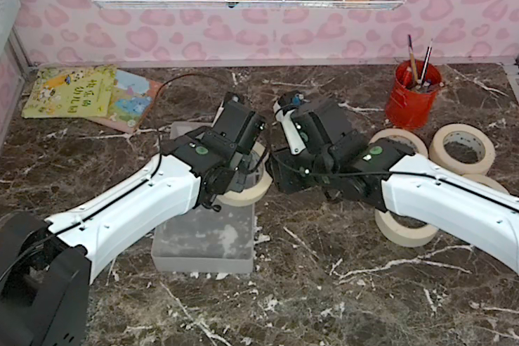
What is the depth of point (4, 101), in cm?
120.8
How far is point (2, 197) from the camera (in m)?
1.019
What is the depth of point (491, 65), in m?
1.236
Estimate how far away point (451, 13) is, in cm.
117.8
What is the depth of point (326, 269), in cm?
91.8
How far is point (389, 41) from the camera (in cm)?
123.6
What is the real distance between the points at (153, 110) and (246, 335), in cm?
51.9
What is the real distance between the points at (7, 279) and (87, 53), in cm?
83.2
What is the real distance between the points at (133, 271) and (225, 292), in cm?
16.7
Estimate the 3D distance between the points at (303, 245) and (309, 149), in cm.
30.6
